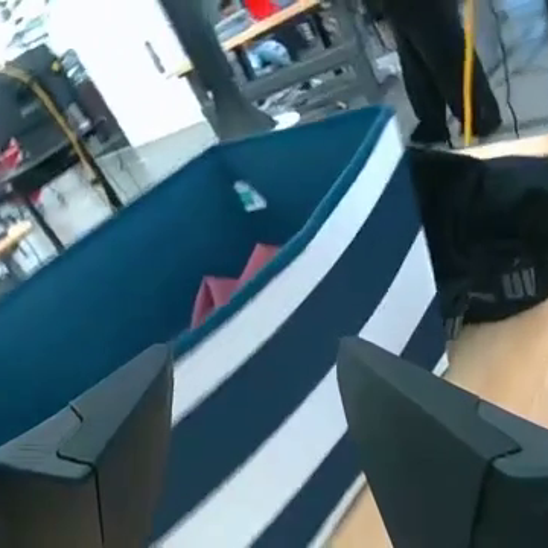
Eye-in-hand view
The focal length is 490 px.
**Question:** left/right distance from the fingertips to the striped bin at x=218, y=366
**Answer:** It's 0.5 centimetres left.

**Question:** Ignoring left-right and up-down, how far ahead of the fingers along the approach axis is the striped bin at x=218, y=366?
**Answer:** The striped bin at x=218, y=366 is 12.5 centimetres ahead.

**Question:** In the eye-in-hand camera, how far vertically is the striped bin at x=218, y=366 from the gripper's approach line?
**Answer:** Move 7.2 centimetres down.

